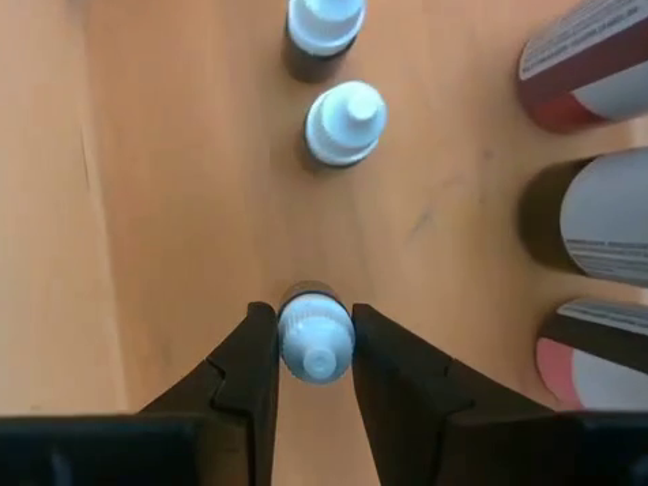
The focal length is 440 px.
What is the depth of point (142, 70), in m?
0.133
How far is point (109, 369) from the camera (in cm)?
13.8
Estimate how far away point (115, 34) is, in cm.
13.2
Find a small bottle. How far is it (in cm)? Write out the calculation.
Position in the image: (313, 334)
Edges: (316, 293), (316, 383)
Size in the image = 383 - 293 = 90 px
Actual size: about 1.9 cm
Depth = focal length * actual size / size in the image = 440 * 1.9 / 90 = 9.3 cm
